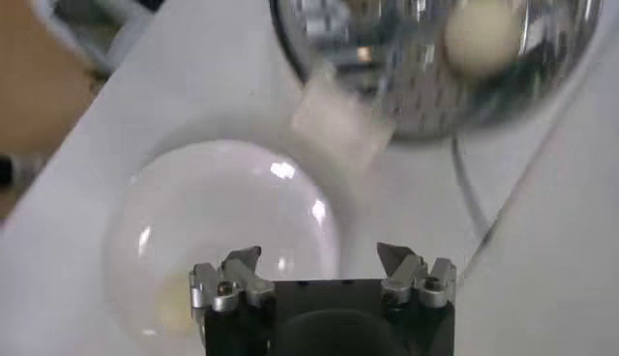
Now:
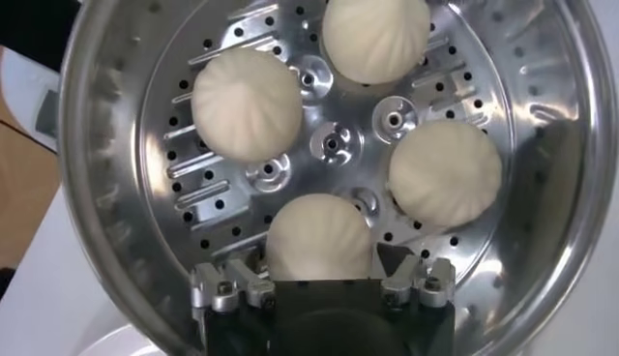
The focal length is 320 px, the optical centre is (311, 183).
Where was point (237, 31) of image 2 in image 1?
out of view
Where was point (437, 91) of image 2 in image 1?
out of view
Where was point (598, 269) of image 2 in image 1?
[553, 173]
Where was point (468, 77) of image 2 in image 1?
out of view
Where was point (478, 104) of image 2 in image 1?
out of view
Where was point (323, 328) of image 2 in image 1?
on the gripper
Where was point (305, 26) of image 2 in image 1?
out of view
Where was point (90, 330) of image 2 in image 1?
[158, 152]
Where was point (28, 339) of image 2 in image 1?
[105, 149]
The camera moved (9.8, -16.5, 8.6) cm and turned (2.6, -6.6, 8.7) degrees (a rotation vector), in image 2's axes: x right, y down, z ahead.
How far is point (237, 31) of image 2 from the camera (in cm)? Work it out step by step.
In image 1: out of view, so can't triangulate
Depth ≈ 23.6 cm
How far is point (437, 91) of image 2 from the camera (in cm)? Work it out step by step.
In image 1: out of view, so can't triangulate
Depth ≈ 24.2 cm
